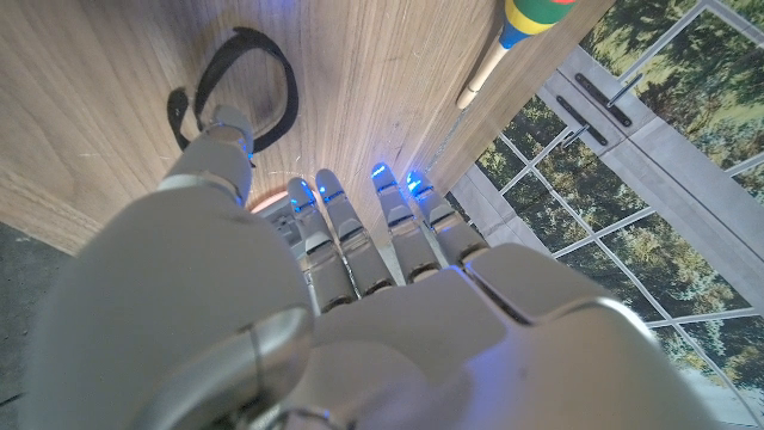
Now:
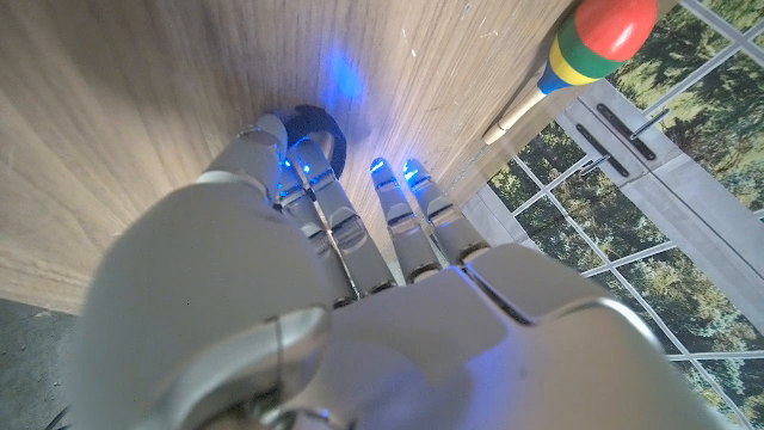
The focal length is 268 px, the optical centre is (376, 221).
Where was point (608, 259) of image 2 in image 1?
[592, 230]
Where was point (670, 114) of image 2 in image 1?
[643, 78]
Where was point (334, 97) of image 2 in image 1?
[281, 28]
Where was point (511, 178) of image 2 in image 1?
[497, 156]
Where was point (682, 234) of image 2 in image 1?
[660, 199]
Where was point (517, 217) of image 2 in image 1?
[504, 196]
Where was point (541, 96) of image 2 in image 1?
[503, 51]
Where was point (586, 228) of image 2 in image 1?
[570, 201]
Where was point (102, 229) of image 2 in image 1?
[68, 146]
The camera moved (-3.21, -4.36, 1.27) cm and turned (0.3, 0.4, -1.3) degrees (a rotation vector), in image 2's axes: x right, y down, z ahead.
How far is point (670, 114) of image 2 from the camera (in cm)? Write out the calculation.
In image 1: (643, 78)
Lens distortion: small, but non-square pixels can throw off triangulation
Depth ≈ 42.0 cm
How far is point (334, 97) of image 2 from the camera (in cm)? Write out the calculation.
In image 1: (281, 28)
Lens distortion: small, but non-square pixels can throw off triangulation
Depth ≈ 14.7 cm
